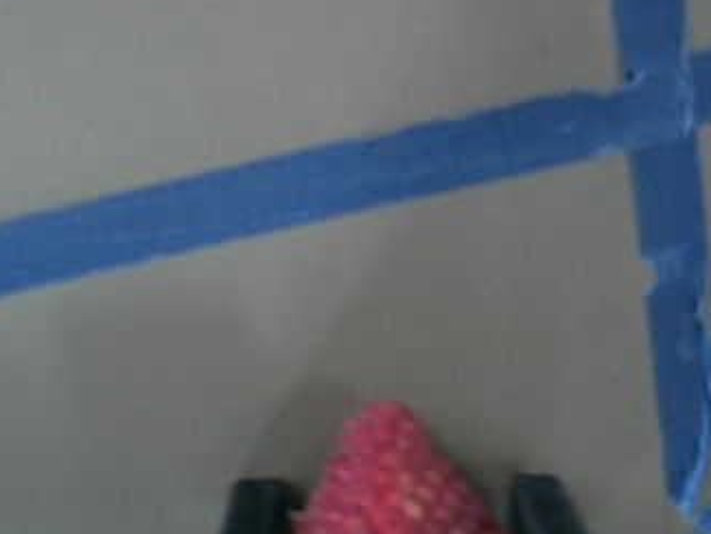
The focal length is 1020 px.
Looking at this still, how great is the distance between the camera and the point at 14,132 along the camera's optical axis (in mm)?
130

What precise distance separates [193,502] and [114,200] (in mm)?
46

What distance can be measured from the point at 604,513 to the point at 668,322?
0.032 meters

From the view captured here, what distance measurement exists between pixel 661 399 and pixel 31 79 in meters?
0.100

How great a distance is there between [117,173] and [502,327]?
58 millimetres

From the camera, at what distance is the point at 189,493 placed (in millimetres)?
148

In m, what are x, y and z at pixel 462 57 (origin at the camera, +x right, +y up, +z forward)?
(0.014, 0.027, 0.135)

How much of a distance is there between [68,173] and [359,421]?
0.174 ft

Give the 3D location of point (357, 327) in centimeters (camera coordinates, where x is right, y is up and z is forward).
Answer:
(0.0, -0.8, 14.4)

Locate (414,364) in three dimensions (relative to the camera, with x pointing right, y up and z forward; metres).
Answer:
(0.008, -0.014, 0.147)

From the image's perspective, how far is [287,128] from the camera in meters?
0.135

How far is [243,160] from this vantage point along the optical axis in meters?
0.135

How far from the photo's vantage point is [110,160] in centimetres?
13.3

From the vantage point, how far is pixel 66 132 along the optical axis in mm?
131

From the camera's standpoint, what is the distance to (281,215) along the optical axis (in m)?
0.138

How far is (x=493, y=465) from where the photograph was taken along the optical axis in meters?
0.153

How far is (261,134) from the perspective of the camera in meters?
0.134

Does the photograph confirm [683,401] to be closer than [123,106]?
No

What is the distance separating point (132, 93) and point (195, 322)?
0.106ft
